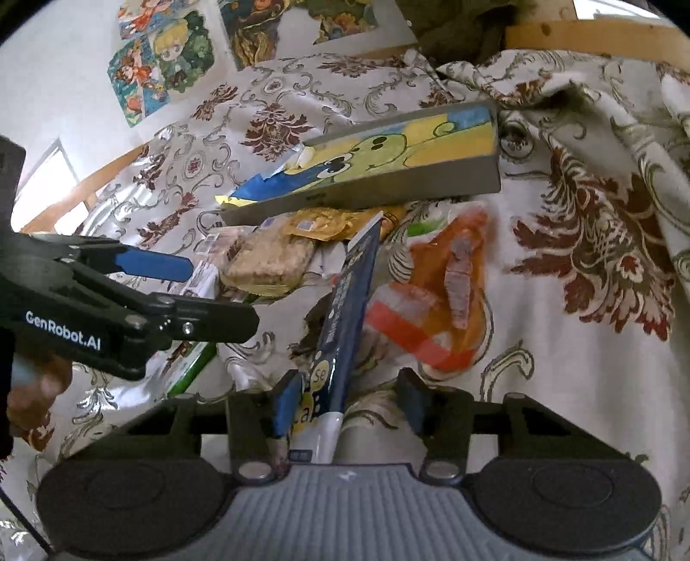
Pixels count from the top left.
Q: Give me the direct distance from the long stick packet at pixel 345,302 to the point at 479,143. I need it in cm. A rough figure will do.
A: That's roughly 30 cm.
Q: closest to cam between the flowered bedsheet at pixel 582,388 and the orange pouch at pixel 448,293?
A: The flowered bedsheet, I think.
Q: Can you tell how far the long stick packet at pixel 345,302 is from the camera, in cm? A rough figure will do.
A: Looks like 18 cm.
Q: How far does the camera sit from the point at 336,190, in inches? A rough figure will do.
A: About 12 in.
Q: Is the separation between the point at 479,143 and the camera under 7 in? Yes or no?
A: no
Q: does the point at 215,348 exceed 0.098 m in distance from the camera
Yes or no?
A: yes
